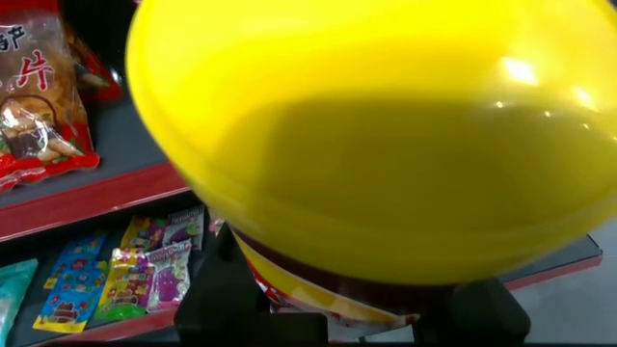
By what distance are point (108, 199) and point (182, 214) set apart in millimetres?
464

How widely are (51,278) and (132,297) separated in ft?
0.800

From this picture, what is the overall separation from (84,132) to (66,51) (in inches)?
4.72

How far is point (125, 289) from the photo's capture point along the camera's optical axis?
667 millimetres

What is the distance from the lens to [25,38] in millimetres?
369

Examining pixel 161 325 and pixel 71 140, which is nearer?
pixel 71 140

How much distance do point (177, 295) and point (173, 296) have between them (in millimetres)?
12

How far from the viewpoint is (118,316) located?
0.640m

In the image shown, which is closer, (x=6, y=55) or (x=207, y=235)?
(x=6, y=55)

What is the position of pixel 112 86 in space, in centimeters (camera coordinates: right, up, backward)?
(-29.5, 13.3, -46.0)

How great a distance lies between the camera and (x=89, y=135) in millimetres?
377

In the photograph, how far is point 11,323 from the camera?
66.5 centimetres

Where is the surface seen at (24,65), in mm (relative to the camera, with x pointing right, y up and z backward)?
(-333, 128, -360)

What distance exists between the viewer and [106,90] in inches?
18.03

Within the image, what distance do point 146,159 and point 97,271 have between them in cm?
53.2

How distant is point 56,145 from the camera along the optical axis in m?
0.341

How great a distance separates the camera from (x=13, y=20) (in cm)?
37.4

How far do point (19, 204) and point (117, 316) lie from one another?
1.312 feet

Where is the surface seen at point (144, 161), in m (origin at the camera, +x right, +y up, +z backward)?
(-0.185, 0.016, -0.344)

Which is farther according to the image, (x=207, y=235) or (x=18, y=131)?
(x=207, y=235)

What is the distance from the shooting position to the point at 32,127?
1.118 ft
